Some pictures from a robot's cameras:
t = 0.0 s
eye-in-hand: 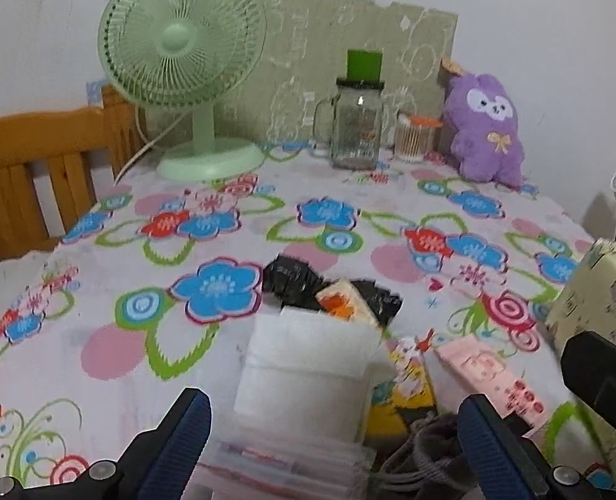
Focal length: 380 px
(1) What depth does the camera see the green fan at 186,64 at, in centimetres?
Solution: 40.7 cm
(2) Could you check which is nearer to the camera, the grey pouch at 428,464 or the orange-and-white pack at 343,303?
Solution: The grey pouch
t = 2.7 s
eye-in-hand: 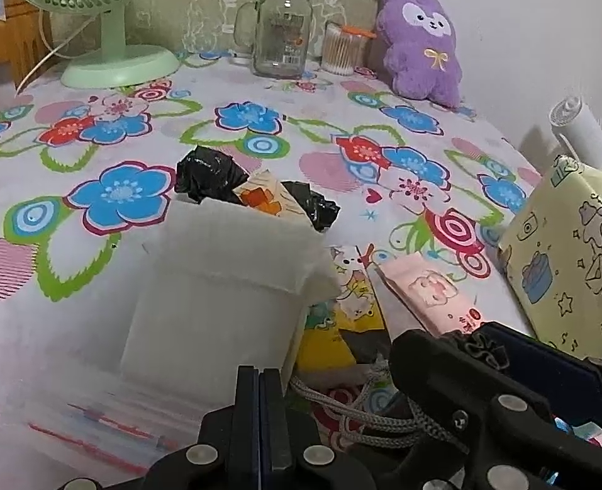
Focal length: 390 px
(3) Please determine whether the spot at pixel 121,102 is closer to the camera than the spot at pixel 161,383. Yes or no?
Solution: No
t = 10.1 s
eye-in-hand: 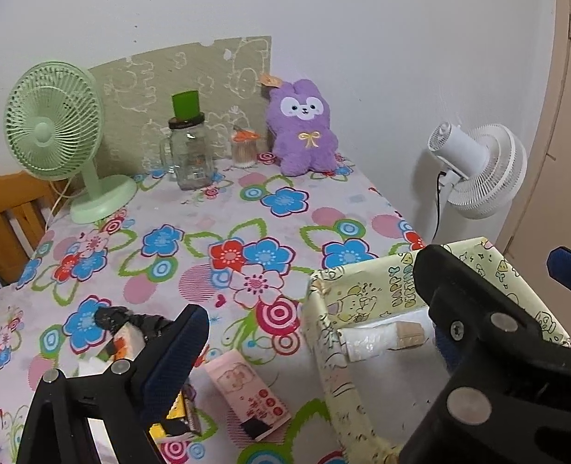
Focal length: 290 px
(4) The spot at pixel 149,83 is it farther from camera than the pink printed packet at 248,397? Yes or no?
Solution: Yes
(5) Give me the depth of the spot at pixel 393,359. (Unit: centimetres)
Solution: 24.3 cm
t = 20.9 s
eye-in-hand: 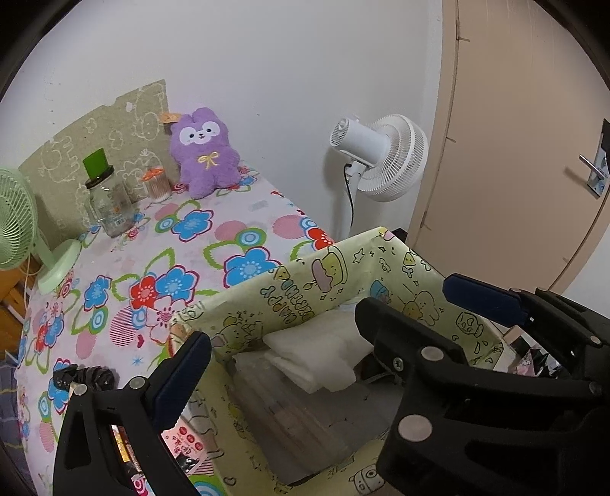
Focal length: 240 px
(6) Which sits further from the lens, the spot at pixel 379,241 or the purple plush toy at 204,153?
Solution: The purple plush toy at 204,153
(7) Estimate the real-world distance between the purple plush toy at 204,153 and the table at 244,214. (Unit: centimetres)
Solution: 17.3 cm
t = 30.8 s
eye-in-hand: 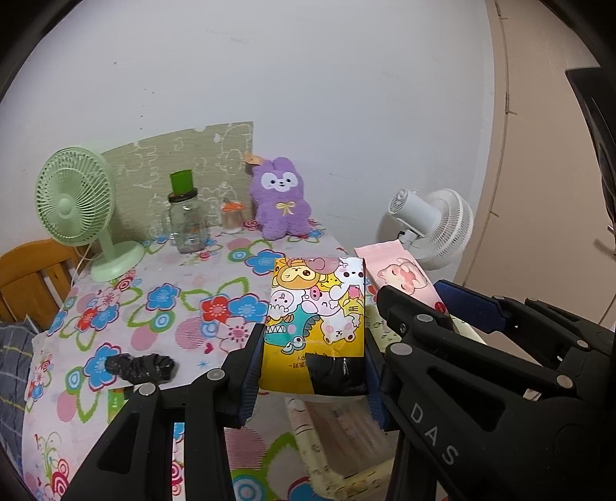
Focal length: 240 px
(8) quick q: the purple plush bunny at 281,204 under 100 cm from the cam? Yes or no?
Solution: Yes
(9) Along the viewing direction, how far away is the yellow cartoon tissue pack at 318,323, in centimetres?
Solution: 10.3 cm
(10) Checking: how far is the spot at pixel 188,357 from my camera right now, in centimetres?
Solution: 27.9 cm
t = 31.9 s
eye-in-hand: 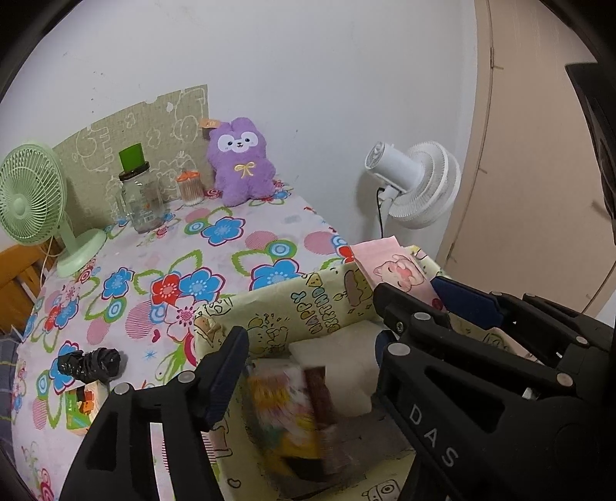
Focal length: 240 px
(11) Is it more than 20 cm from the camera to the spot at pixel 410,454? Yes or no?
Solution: No
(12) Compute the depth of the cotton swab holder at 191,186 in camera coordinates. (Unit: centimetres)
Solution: 46.4 cm
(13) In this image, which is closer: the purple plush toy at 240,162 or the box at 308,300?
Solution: The box
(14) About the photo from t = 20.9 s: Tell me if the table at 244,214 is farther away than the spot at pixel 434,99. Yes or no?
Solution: No
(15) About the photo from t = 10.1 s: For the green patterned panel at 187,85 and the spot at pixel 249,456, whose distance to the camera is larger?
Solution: The green patterned panel at 187,85
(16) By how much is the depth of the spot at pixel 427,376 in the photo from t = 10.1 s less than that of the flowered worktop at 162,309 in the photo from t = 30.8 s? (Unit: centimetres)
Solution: 12.7 cm
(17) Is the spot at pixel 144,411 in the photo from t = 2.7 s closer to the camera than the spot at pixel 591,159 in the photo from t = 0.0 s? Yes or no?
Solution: Yes
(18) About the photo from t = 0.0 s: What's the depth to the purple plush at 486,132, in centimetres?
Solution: 55.2 cm
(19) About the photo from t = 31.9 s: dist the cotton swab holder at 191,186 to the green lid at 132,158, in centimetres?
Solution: 16.2 cm
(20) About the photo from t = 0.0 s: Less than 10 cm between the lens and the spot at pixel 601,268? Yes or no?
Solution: No
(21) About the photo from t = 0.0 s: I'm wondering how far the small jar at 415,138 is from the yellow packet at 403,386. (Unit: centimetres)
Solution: 49.8 cm
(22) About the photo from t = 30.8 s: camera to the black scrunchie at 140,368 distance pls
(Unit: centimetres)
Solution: 22.2 cm
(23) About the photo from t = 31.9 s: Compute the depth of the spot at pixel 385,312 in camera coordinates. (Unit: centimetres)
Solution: 10.7 cm
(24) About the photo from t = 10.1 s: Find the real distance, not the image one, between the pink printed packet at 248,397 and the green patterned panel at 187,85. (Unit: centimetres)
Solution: 59.3 cm
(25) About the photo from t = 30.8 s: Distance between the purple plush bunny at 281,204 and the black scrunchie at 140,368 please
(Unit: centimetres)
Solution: 44.1 cm
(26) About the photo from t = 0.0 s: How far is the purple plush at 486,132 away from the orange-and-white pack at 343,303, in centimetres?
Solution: 47.0 cm
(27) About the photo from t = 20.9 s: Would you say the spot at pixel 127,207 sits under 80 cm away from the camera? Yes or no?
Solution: Yes
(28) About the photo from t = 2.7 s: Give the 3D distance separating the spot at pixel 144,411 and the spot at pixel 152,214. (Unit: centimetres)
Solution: 14.9 cm
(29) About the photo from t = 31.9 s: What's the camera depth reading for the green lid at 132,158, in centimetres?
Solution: 32.4 cm
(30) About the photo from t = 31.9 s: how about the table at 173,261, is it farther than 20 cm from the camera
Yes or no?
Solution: Yes
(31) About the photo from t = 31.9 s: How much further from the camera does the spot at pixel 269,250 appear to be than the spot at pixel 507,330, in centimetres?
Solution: 26.7 cm
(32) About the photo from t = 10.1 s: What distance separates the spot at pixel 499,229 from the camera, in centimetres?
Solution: 109.1 cm
